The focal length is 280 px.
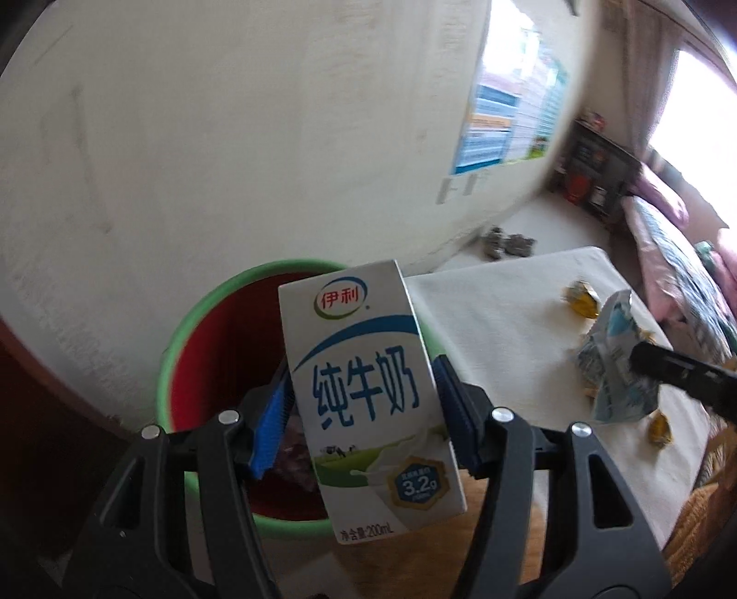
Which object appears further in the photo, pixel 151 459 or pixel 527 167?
pixel 527 167

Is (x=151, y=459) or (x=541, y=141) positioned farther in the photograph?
(x=541, y=141)

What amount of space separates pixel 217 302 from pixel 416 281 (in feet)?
0.723

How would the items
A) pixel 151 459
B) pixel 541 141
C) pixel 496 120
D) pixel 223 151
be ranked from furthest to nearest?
pixel 541 141, pixel 496 120, pixel 223 151, pixel 151 459

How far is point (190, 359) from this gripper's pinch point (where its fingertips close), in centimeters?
19.3

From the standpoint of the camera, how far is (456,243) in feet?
3.547

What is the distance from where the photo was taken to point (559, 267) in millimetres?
408

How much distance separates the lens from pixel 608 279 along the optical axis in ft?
1.356

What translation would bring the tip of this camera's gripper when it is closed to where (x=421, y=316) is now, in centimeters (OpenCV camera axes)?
(5.8, -0.7, 16.3)

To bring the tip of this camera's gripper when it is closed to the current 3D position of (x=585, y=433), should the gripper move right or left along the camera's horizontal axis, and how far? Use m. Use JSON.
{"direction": "right", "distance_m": 0.065}

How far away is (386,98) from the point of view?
0.417 metres

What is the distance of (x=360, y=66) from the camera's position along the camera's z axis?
1.111ft

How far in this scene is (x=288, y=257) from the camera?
1.664ft

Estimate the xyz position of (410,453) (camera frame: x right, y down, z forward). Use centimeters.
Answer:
(1.5, 5.7, 8.7)

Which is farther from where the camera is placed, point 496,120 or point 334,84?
point 496,120

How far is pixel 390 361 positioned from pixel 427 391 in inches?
0.69

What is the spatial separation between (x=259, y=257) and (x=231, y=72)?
30.2cm

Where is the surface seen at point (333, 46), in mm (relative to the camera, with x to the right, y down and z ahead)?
(-46, -341, 287)

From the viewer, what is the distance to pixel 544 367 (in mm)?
266

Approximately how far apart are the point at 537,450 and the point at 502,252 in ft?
4.101

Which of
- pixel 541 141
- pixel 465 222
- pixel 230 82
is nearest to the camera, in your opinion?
pixel 230 82

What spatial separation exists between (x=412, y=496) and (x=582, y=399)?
0.287 metres

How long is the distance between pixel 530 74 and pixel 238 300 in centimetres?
116.0

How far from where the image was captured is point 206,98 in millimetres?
234

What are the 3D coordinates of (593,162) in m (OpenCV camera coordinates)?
(2.027, -1.133, 1.732)

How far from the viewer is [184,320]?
222 mm

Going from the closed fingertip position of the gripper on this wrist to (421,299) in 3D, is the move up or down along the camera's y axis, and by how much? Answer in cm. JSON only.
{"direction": "up", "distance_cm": 2.4}
